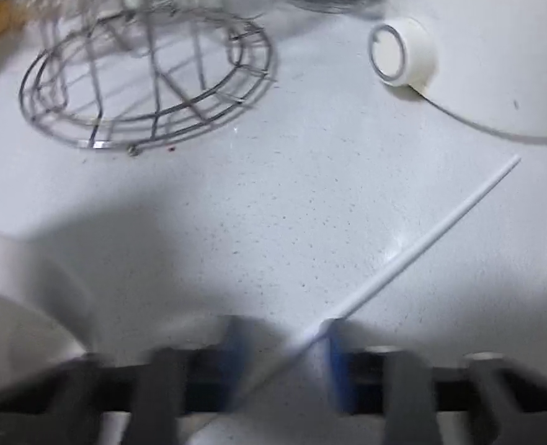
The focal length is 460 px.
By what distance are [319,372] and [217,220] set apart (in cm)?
8.4

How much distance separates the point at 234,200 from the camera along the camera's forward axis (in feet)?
0.710

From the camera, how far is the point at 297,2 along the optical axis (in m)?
0.334

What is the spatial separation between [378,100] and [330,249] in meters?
0.115

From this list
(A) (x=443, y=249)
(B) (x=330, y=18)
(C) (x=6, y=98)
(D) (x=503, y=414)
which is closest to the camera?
(D) (x=503, y=414)

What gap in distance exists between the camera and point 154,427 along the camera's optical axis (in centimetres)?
6.5

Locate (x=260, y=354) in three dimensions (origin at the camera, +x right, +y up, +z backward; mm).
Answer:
(-5, -50, -170)

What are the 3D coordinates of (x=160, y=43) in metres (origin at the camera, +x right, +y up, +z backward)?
(-0.080, 0.126, -0.299)

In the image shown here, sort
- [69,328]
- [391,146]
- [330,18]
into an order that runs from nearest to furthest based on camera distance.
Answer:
[69,328] → [391,146] → [330,18]

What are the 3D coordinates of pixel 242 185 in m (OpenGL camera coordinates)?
(-0.015, 0.018, -0.223)

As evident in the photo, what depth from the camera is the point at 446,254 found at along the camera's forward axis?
0.199 m

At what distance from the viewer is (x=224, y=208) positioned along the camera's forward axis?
0.700ft

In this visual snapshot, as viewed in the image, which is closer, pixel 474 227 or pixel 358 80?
pixel 474 227

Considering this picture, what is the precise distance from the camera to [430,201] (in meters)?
0.219

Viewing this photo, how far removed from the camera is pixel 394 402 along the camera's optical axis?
0.073 meters

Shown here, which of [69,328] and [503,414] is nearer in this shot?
[503,414]

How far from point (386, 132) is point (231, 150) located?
87 mm

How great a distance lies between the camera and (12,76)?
28.8cm

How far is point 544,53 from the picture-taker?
19.7cm

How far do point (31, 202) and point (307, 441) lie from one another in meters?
0.176

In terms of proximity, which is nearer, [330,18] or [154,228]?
[154,228]

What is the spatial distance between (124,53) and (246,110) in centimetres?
11.1
